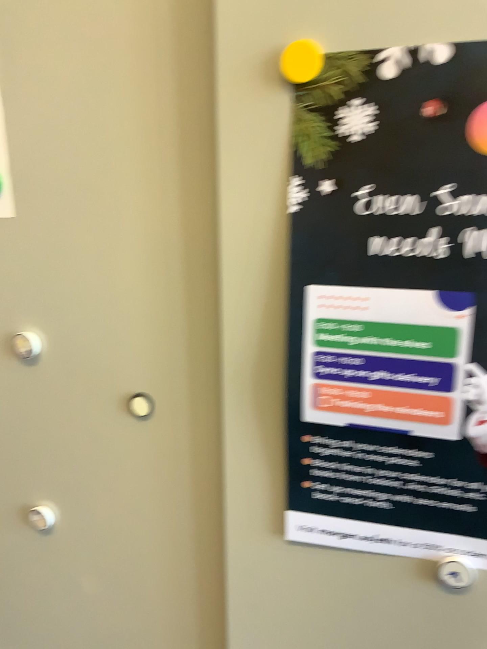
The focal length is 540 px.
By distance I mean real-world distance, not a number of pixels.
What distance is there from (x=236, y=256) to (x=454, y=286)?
0.18 m

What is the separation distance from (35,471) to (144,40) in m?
0.47

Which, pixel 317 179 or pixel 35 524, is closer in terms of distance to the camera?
pixel 317 179

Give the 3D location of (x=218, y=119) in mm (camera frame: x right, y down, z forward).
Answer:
(-20, -164, 449)

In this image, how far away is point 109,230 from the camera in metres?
0.53

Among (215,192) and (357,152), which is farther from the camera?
(215,192)

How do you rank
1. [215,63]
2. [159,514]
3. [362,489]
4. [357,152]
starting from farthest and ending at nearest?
[159,514] → [362,489] → [215,63] → [357,152]

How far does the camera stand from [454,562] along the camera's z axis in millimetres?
478

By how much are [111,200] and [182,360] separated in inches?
6.5

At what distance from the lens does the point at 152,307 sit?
530 millimetres

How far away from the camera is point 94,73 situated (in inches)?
19.4

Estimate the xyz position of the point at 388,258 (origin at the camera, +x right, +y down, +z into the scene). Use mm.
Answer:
(114, -46, 424)

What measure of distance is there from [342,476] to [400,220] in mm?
229

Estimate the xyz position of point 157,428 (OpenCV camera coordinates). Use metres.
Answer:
(-0.09, 0.12, 0.57)

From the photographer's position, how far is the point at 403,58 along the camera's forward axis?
391 mm

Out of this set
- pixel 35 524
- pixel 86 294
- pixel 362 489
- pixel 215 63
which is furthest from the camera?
pixel 35 524

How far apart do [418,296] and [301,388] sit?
0.41 feet

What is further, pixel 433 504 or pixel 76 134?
pixel 76 134

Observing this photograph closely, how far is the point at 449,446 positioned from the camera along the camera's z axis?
443 mm

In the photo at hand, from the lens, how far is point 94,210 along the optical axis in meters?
0.53

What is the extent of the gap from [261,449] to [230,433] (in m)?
0.03

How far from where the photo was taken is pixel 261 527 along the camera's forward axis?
0.53 m

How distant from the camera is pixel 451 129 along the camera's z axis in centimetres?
39
